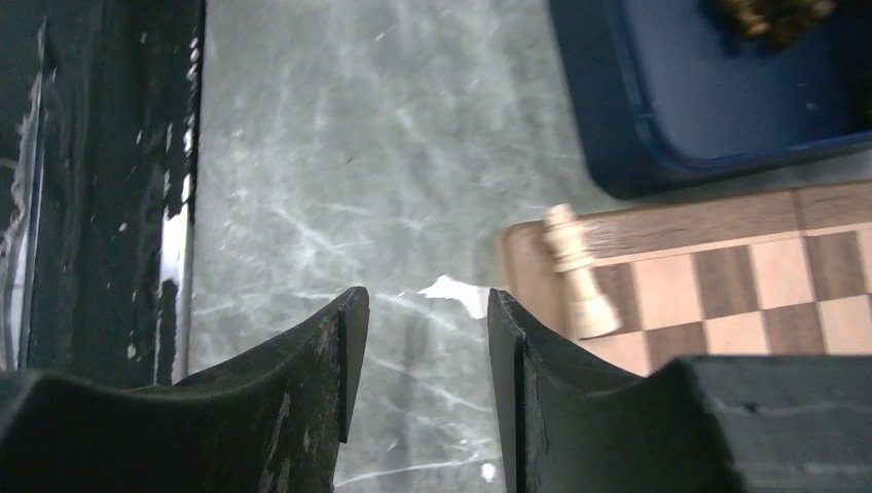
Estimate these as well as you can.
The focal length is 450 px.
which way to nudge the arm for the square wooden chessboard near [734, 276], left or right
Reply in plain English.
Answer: Right for the square wooden chessboard.
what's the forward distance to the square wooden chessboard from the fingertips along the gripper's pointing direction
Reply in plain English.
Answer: About 3.8 centimeters.
